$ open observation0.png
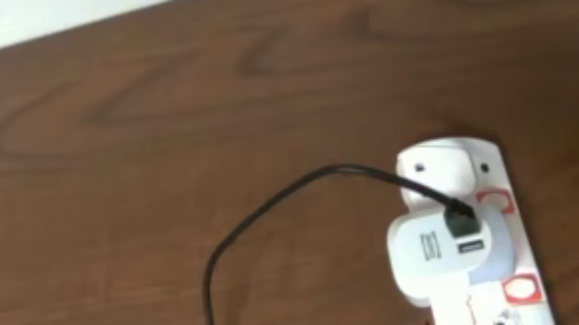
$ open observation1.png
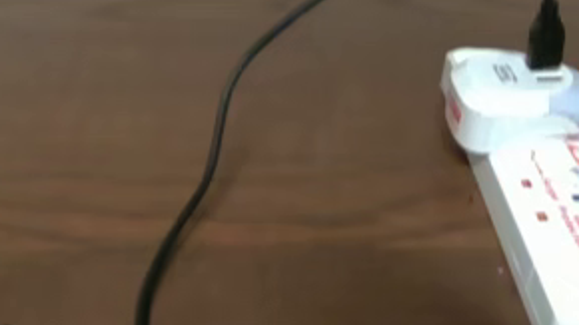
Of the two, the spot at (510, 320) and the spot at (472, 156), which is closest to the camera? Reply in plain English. The spot at (510, 320) sits closer.
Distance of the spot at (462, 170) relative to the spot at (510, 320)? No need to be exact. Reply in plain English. My estimate is 99 mm.
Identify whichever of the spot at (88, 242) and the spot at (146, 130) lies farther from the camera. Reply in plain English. The spot at (146, 130) lies farther out.
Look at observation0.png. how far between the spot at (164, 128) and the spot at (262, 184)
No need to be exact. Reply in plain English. approx 104 mm
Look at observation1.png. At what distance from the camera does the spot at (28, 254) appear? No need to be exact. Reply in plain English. Approximately 309 mm.
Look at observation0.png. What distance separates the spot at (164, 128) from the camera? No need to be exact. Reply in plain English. Approximately 526 mm.
